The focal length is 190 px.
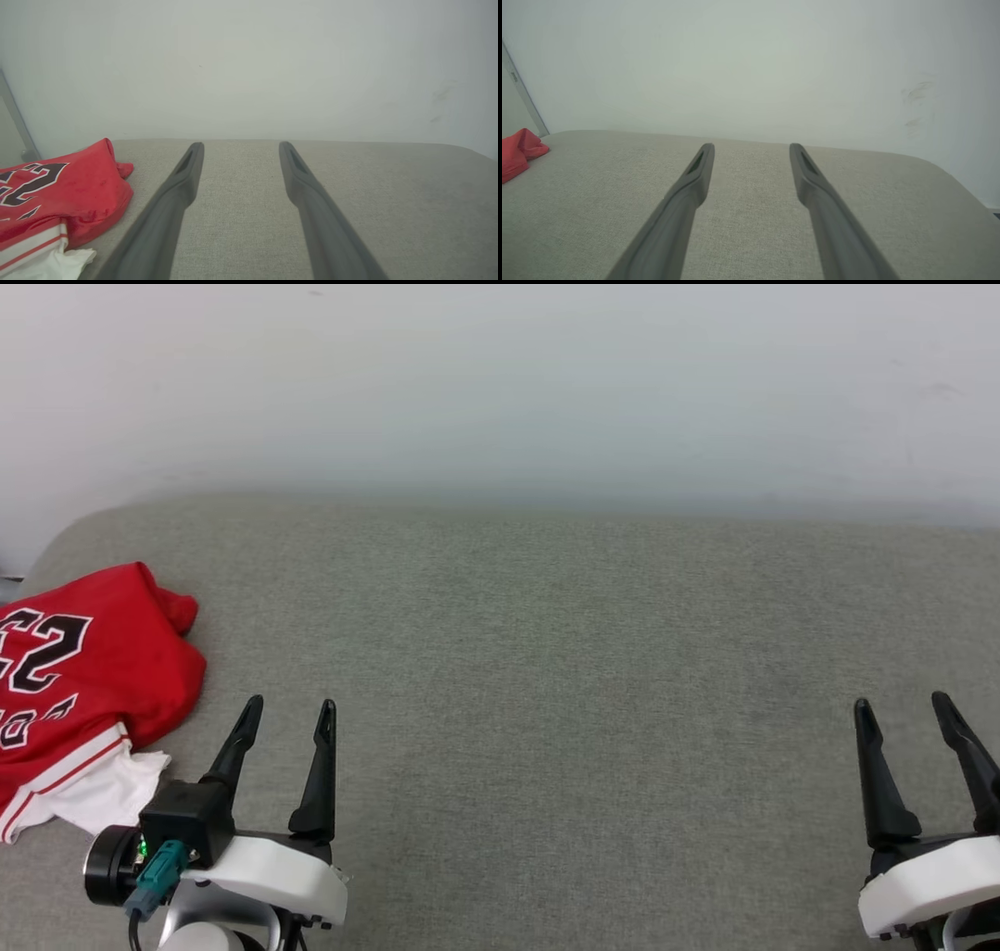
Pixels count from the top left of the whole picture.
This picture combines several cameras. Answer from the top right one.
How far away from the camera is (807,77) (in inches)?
21.97

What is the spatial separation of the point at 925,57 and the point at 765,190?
1.829 ft

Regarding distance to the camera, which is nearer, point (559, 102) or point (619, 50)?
point (619, 50)

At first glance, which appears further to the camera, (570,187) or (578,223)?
(570,187)

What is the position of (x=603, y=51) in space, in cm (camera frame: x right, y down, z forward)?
(-49.2, -29.0, 62.3)

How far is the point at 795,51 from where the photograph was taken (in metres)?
0.53

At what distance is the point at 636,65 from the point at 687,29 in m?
0.23

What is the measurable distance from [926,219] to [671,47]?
2.360ft

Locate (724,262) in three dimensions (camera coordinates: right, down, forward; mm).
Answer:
(-31, 149, 225)

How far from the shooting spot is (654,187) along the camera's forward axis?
0.33 metres

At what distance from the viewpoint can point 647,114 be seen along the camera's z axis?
2.311 feet

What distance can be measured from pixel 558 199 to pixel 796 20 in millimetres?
640

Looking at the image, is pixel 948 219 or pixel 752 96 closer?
pixel 948 219

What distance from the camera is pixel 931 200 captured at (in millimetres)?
319

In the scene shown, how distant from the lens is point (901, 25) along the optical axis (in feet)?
1.53

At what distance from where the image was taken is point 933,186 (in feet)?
1.16

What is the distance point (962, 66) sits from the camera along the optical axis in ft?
1.57

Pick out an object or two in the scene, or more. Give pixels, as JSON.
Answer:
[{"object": "garment", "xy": [517, 154]}]
